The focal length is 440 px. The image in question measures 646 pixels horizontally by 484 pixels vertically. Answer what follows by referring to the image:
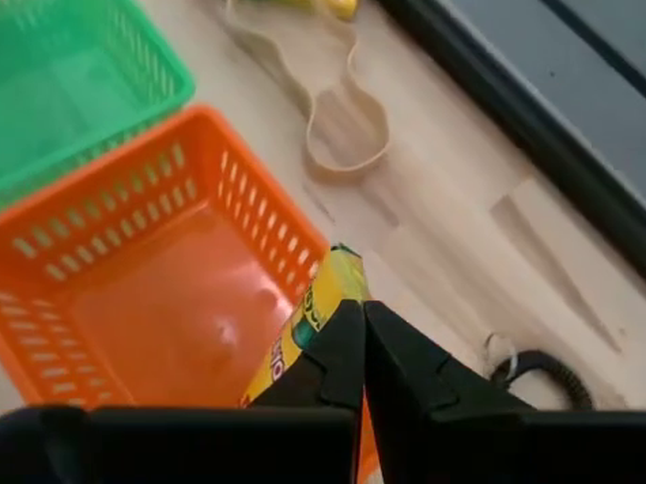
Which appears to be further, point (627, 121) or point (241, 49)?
point (627, 121)

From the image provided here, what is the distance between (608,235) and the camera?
0.264 m

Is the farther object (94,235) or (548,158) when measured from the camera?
(548,158)

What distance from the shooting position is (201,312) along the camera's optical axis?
211 millimetres

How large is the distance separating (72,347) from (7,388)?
0.124ft

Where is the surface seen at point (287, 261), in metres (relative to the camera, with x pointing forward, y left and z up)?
(0.200, 0.016, -0.009)

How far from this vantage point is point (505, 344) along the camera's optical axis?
233 millimetres

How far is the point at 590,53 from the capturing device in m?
1.569

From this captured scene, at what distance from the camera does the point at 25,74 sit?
240 millimetres

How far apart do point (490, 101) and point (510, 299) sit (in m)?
0.124

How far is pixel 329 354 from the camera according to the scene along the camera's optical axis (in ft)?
0.244

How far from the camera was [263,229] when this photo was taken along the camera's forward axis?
0.659 feet

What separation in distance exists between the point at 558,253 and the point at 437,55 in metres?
0.145

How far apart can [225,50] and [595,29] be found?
1843mm

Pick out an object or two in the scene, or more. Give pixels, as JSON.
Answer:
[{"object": "orange plastic mesh basket", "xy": [131, 254]}]

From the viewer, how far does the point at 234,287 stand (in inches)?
8.53

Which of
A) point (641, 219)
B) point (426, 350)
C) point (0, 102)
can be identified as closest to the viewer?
point (426, 350)

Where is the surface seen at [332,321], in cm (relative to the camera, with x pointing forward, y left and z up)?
(9.1, -0.2, -1.6)
